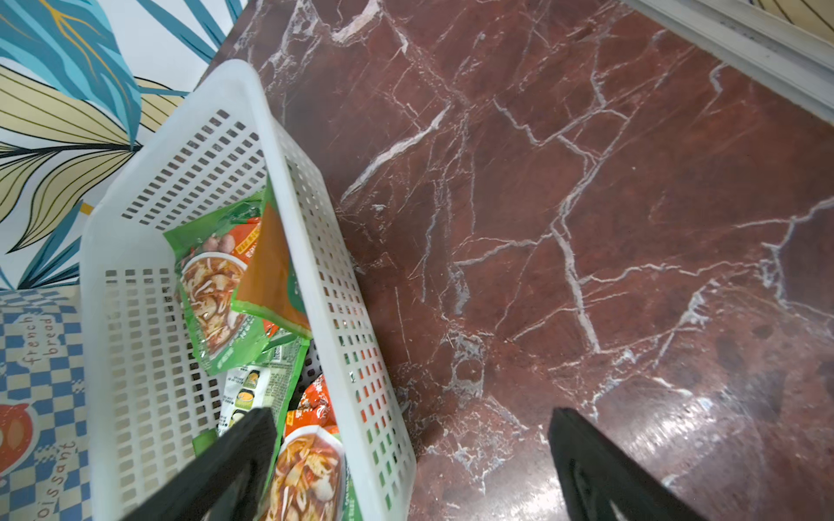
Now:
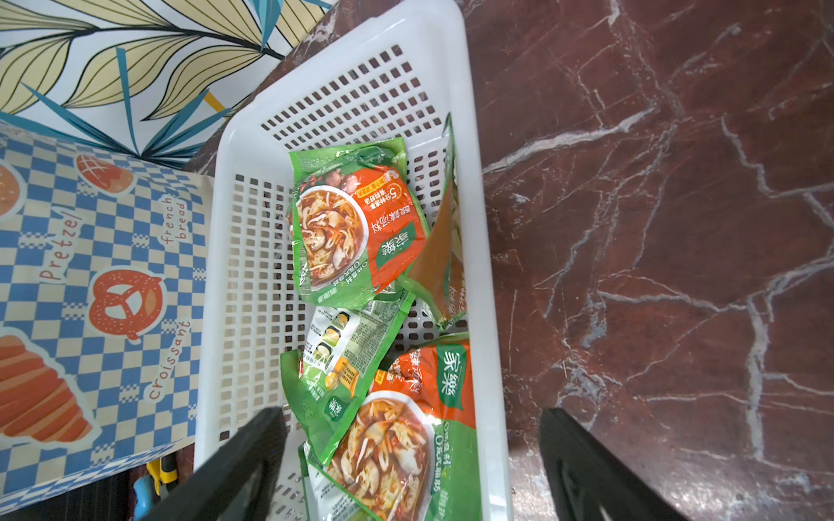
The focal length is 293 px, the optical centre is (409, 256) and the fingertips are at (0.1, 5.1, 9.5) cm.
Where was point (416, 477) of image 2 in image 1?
[331, 501]
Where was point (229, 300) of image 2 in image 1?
[117, 402]
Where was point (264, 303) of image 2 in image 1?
[165, 392]
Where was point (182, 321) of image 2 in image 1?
[64, 443]
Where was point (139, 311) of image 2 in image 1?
[2, 448]
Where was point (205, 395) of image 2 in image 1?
[102, 518]
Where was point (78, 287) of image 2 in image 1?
out of view
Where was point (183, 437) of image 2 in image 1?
out of view
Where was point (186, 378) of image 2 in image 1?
[76, 508]
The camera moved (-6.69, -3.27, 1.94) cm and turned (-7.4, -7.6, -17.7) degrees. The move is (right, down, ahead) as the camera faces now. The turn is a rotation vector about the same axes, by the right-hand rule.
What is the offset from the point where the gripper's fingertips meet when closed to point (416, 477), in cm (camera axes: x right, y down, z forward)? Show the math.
Match in image 1: (331, 501)
Lens distortion: small
With the camera's turn undone = (331, 501) rotated by (7.4, 7.6, 17.7) degrees = (319, 411)
Parallax in x = 319 - 416 = -97 px
Pixels from centre = 319 - 409 = -90 px
Depth = (focal length * move right - pixels from centre * move ahead) / parallax = (293 * (-6.69) - (-90) * 1.94) / (-97) = (-1960.17 - (-174.6)) / (-97) = -1785.57 / (-97) = 18.4 cm
Right of the camera ~ 0.4 cm
Down from the camera ~ 13.0 cm
Offset = (right, down, depth) - fingertips = (0.4, 13.0, 18.4) - (0.1, 5.1, 9.5) = (0.3, 7.9, 8.9) cm
Between the fingers? no
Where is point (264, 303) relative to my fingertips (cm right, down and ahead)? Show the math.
Match in image 1: (165, 392)
Lens distortion: small
With the camera's turn undone = (165, 392) rotated by (7.4, 7.6, 17.7) degrees = (211, 275)
Parallax in x = 211 - 264 = -53 px
Pixels from centre = 211 - 409 = -198 px
Depth = (focal length * move right - pixels from centre * move ahead) / parallax = (293 * (-6.69) - (-198) * 1.94) / (-53) = (-1960.17 - (-384.12)) / (-53) = -1576.05 / (-53) = 29.7 cm
Right of the camera ~ -14.7 cm
Down from the camera ~ 4.5 cm
Offset = (right, down, depth) - fingertips = (-14.7, 4.5, 29.7) - (0.1, 5.1, 9.5) = (-14.8, -0.6, 20.2) cm
Between the fingers? no
